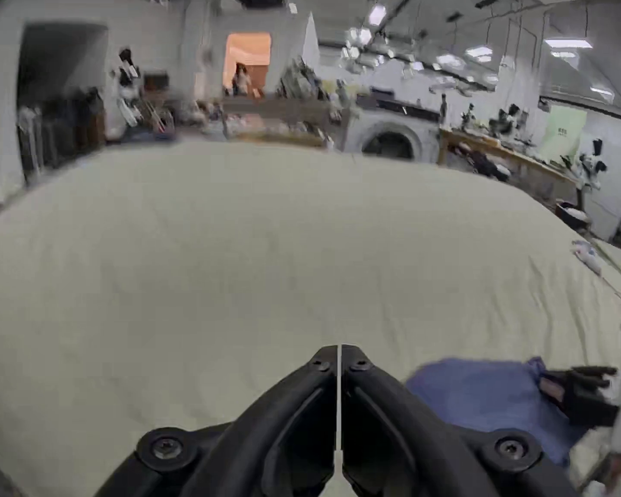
distance from camera to point (275,33)?
Answer: 441.8 centimeters
depth from camera for point (155,270)
Answer: 28.0 centimeters
distance camera point (509,236)
Answer: 49.4 centimeters
Would you say point (281,39) is behind point (468,199), depth-wise, from the camera's view?
Answer: yes
